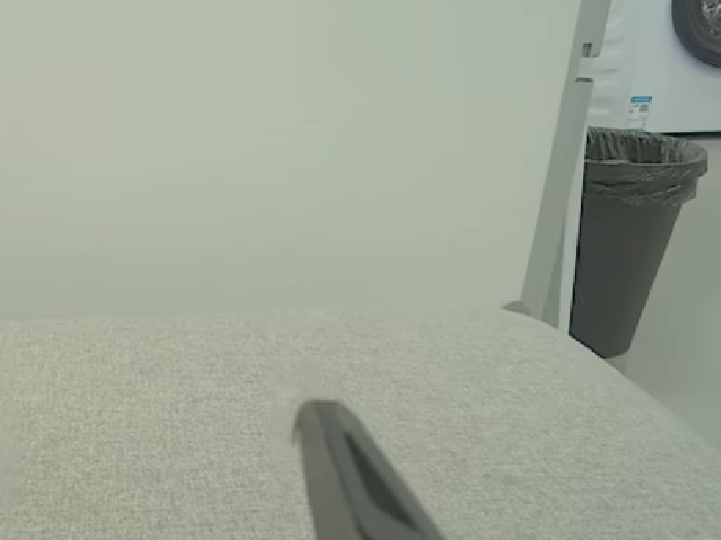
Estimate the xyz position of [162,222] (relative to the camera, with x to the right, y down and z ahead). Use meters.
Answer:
(-0.191, -0.050, 0.764)

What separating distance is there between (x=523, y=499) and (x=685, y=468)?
0.096 metres

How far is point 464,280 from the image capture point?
2.875ft

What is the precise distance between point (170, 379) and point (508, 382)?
0.184 metres

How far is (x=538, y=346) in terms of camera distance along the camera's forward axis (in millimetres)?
521

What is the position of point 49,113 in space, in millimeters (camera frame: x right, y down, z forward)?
(-282, -150, 698)

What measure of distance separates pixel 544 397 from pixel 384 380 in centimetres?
8.3

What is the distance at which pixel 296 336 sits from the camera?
0.483 meters

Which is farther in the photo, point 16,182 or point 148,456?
point 16,182

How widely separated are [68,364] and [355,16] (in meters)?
0.459

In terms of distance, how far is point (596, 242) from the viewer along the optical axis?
1.298 meters

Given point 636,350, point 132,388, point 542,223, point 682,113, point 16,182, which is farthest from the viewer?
point 682,113

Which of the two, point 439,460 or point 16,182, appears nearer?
point 439,460

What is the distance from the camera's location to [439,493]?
34.6 centimetres

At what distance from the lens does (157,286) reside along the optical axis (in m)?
0.787

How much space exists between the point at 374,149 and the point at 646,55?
2453 mm

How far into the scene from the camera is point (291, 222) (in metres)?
0.801

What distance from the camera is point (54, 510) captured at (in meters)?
0.288

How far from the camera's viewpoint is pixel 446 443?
0.387m

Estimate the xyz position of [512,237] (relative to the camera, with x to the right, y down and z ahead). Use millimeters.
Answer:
(146, -29, 873)

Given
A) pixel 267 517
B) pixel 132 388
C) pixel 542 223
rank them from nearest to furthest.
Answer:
pixel 267 517, pixel 132 388, pixel 542 223

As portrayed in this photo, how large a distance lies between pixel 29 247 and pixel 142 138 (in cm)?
15.7

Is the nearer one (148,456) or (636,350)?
(148,456)
